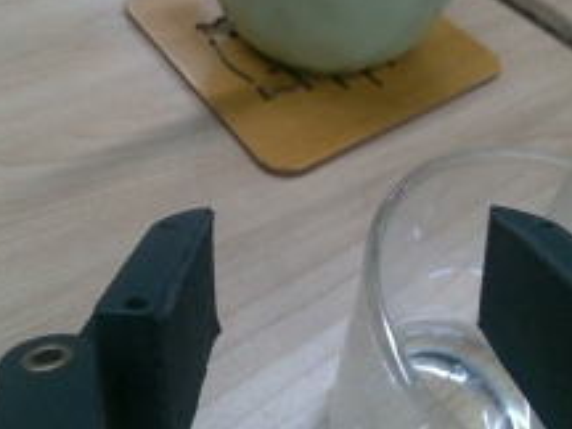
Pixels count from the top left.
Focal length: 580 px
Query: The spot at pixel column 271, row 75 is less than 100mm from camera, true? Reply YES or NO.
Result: NO.
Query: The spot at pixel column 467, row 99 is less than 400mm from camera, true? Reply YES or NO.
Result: YES.
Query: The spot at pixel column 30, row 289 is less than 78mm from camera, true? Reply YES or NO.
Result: NO.
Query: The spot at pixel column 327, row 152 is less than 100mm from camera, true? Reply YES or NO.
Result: NO.
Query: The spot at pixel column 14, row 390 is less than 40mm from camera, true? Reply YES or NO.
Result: NO.
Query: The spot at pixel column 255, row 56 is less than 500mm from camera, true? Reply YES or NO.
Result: YES.
